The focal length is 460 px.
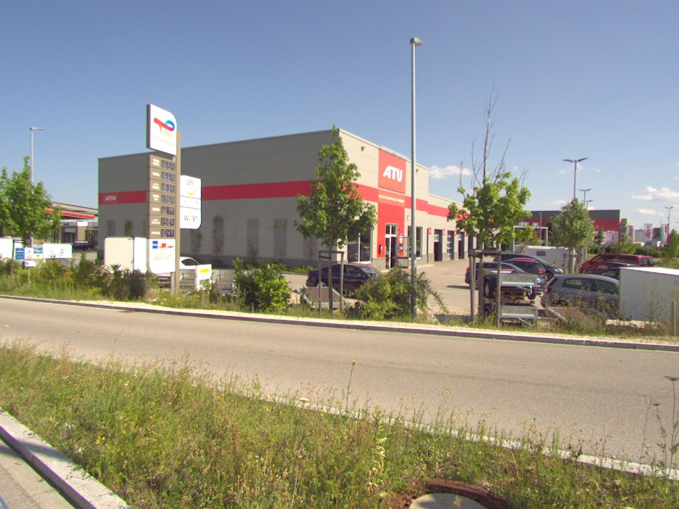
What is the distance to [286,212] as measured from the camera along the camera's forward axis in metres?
30.5

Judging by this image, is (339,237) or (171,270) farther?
(171,270)

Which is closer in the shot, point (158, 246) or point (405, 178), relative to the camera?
point (158, 246)

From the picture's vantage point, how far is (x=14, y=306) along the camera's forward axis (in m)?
13.5

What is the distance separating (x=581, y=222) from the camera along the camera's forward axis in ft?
89.9

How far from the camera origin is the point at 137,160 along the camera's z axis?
124 ft

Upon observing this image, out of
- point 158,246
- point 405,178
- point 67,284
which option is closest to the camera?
point 158,246

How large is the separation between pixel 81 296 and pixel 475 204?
12.5 m

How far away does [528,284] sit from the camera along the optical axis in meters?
14.2

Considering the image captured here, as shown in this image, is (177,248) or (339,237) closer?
(339,237)

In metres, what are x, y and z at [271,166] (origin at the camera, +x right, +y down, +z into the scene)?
(-4.62, -5.89, 31.11)

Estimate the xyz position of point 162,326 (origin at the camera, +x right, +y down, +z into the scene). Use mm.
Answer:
(-3819, 1506, 9744)

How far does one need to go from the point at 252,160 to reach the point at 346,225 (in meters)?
20.8

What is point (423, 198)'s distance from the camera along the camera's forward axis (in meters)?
42.8

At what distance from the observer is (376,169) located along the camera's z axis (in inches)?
1315

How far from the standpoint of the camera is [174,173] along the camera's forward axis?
15605 mm

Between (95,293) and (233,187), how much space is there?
1861 cm

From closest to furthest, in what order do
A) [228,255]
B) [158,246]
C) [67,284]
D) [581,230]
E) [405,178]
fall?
[158,246] → [67,284] → [581,230] → [228,255] → [405,178]

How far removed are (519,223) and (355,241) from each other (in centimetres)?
449

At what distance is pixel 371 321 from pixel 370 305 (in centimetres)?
82

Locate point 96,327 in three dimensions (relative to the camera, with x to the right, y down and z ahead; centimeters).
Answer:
(-514, 151, 952)

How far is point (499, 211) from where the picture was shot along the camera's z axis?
10727 millimetres

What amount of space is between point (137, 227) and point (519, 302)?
108ft
